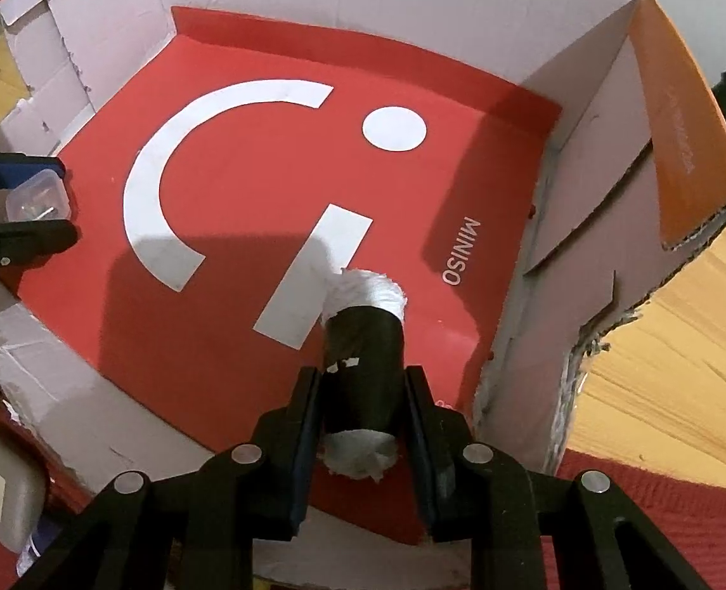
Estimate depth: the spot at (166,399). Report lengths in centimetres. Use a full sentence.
The spot at (166,399) appears at a camera distance of 12.9 cm.

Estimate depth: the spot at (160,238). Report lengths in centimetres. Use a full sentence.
The spot at (160,238) appears at a camera distance of 15.6 cm.

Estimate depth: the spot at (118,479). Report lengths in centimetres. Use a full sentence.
The spot at (118,479) appears at a camera distance of 6.2 cm.

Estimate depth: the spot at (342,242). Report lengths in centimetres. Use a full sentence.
The spot at (342,242) appears at a camera distance of 16.1 cm.

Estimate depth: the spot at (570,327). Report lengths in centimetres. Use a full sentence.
The spot at (570,327) appears at a camera distance of 10.3 cm.

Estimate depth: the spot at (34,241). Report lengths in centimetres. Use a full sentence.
The spot at (34,241) appears at a camera distance of 12.6 cm.

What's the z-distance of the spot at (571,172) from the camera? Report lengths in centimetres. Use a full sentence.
The estimated depth of the spot at (571,172) from the camera is 14.6 cm.

